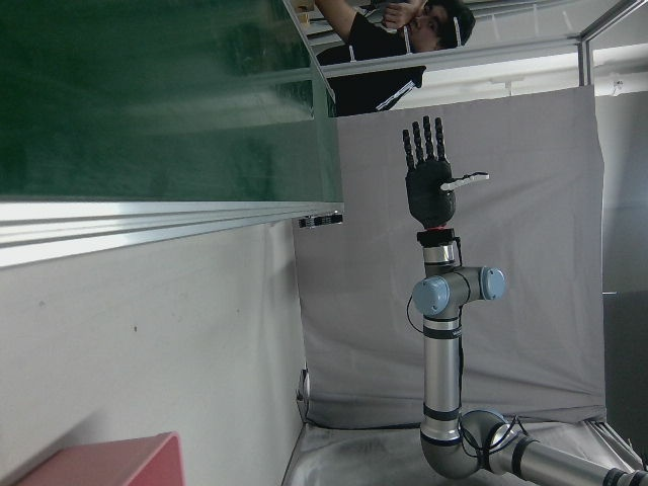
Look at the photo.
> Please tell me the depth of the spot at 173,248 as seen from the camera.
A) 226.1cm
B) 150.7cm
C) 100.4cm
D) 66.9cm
D) 66.9cm
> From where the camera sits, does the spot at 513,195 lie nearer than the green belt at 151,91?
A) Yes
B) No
B) No
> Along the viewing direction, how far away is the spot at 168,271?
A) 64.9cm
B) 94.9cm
A) 64.9cm
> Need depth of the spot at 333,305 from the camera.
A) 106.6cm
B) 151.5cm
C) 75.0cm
B) 151.5cm
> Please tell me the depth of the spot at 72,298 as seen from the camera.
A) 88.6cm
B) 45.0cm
B) 45.0cm
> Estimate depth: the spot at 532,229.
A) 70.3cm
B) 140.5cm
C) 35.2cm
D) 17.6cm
B) 140.5cm
